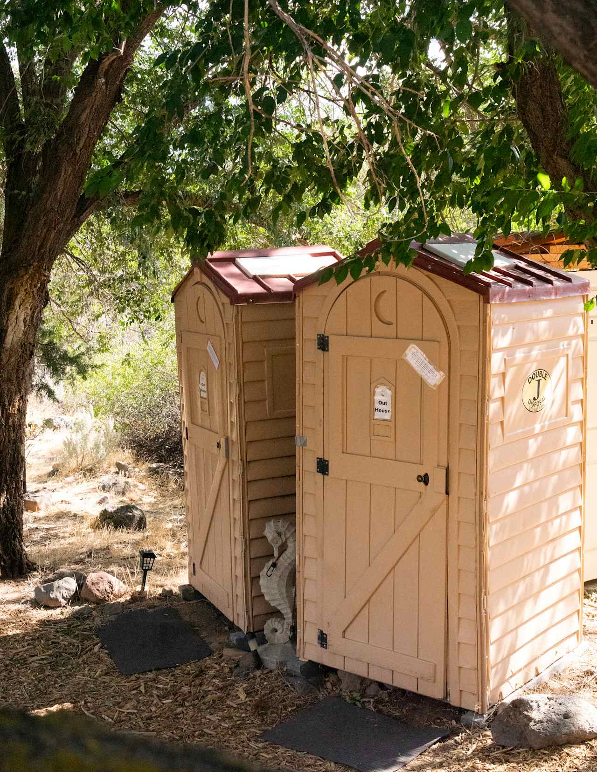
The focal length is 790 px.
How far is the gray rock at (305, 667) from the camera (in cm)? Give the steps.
Edges: (286, 663), (321, 674)
Real size: about 22.5 cm
Apparent size = sqrt((321 - 286)^2 + (674 - 663)^2) = 37 px
Depth = focal length * real size / apparent size = 790 * 22.5 / 37 = 480.4 cm
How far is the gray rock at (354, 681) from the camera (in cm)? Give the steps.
Edges: (337, 672), (372, 683)
Real size: about 21.4 cm
Apparent size = sqrt((372 - 337)^2 + (683 - 672)^2) = 37 px
Depth = focal length * real size / apparent size = 790 * 21.4 / 37 = 456.9 cm
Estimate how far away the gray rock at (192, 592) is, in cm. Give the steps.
Edges: (180, 597), (203, 595)
Real size: about 17.9 cm
Apparent size = sqrt((203 - 180)^2 + (597 - 595)^2) = 23 px
Depth = focal length * real size / apparent size = 790 * 17.9 / 23 = 614.8 cm
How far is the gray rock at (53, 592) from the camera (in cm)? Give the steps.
Edges: (34, 600), (77, 586)
Real size: about 35.6 cm
Apparent size = sqrt((77 - 34)^2 + (600 - 586)^2) = 45 px
Depth = focal length * real size / apparent size = 790 * 35.6 / 45 = 625.0 cm
